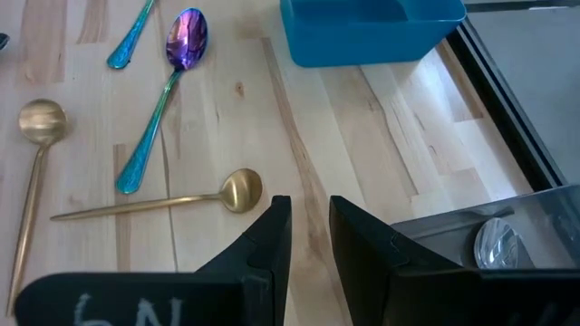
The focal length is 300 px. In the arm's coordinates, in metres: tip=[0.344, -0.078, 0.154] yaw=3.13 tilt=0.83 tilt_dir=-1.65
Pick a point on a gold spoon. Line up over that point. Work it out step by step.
Gold spoon: at (163, 204)
Going straight down, the gripper lands at: (286, 265)
Offset right in the picture ≈ -0.108 m
Offset up in the picture ≈ 0.049 m
Picture right, in the arm's axes = (cos(yaw), sin(yaw)) = (cos(3.13), sin(3.13)) = (-1.000, 0.012)
Picture up, in the arm's axes = (-sin(yaw), cos(yaw)) = (-0.012, -1.000)
Move = offset right × picture right + offset up × picture up = -0.108 × (-1.000, 0.012) + 0.049 × (-0.012, -1.000) = (0.107, -0.050) m
Goal = tip + move = (0.344, -0.078) + (0.107, -0.050) = (0.451, -0.128) m
Length of the move = √(0.107² + (-0.050)²) = 0.118 m
Lined up already (within 0.02 m)? 0.118 ≥ 0.02, so no
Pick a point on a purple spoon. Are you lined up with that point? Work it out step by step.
Purple spoon: at (163, 95)
Going straight down, the gripper lands at: (286, 265)
Offset right in the picture ≈ -0.126 m
Offset up in the picture ≈ 0.160 m
Picture right, in the arm's axes = (cos(yaw), sin(yaw)) = (cos(3.13), sin(3.13)) = (-1.000, 0.012)
Picture up, in the arm's axes = (-sin(yaw), cos(yaw)) = (-0.012, -1.000)
Move = offset right × picture right + offset up × picture up = -0.126 × (-1.000, 0.012) + 0.160 × (-0.012, -1.000) = (0.124, -0.162) m
Goal = tip + move = (0.344, -0.078) + (0.124, -0.162) = (0.468, -0.240) m
Length of the move = √(0.124² + (-0.162)²) = 0.204 m
Lined up (within 0.02 m)? 0.204 ≥ 0.02, so no
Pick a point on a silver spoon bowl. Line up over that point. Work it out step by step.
Silver spoon bowl: at (494, 244)
Going straight down, the gripper lands at: (286, 265)
Offset right in the picture ≈ 0.189 m
Offset up in the picture ≈ 0.020 m
Picture right, in the arm's axes = (cos(yaw), sin(yaw)) = (cos(3.13), sin(3.13)) = (-1.000, 0.012)
Picture up, in the arm's axes = (-sin(yaw), cos(yaw)) = (-0.012, -1.000)
Move = offset right × picture right + offset up × picture up = 0.189 × (-1.000, 0.012) + 0.020 × (-0.012, -1.000) = (-0.189, -0.018) m
Goal = tip + move = (0.344, -0.078) + (-0.189, -0.018) = (0.155, -0.096) m
Length of the move = √((-0.189)² + (-0.018)²) = 0.190 m
Lined up already (within 0.02 m)? 0.190 ≥ 0.02, so no
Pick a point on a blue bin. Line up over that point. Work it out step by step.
Blue bin: at (372, 26)
Going straight down, the gripper lands at: (286, 265)
Offset right in the picture ≈ 0.078 m
Offset up in the picture ≈ 0.214 m
Picture right, in the arm's axes = (cos(yaw), sin(yaw)) = (cos(3.13), sin(3.13)) = (-1.000, 0.012)
Picture up, in the arm's axes = (-sin(yaw), cos(yaw)) = (-0.012, -1.000)
Move = offset right × picture right + offset up × picture up = 0.078 × (-1.000, 0.012) + 0.214 × (-0.012, -1.000) = (-0.081, -0.213) m
Goal = tip + move = (0.344, -0.078) + (-0.081, -0.213) = (0.263, -0.291) m
Length of the move = √((-0.081)² + (-0.213)²) = 0.228 m
Lined up already (within 0.02 m)? 0.228 ≥ 0.02, so no
